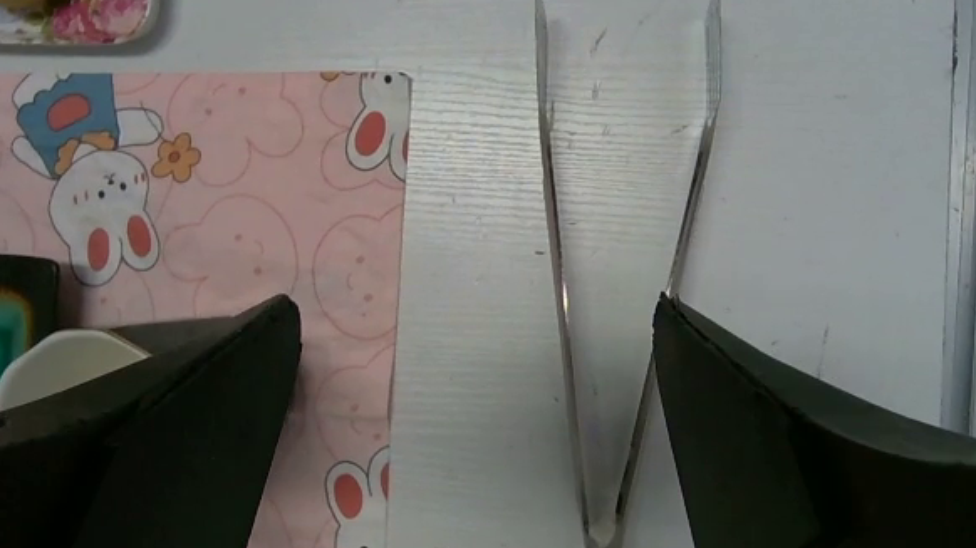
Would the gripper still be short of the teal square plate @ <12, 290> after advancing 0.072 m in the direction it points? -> Yes
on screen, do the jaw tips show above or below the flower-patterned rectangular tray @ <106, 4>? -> The jaw tips appear below the flower-patterned rectangular tray @ <106, 4> in the shot.
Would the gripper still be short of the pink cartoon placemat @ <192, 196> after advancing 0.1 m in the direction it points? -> Yes
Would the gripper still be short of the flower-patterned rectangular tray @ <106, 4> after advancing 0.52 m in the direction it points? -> No
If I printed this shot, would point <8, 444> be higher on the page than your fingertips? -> No.
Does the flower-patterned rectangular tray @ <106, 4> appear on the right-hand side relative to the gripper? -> No
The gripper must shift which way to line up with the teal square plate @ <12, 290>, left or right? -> Hmm, left.
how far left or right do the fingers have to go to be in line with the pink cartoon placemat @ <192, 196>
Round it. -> About 0.16 m left.
